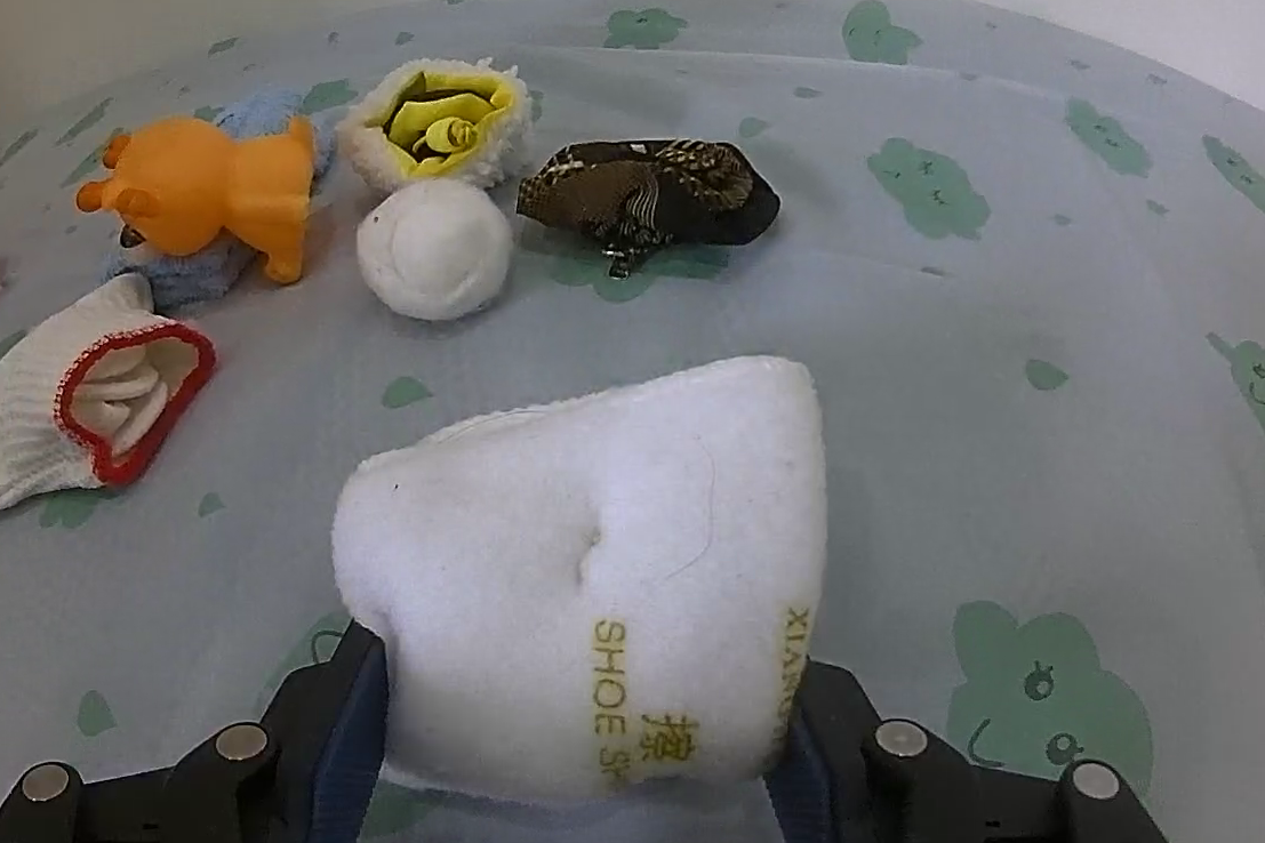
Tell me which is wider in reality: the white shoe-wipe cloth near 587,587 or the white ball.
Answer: The white shoe-wipe cloth.
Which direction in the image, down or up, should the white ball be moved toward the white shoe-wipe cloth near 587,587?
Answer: Down.
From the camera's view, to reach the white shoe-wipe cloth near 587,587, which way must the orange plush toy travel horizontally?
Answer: Right.
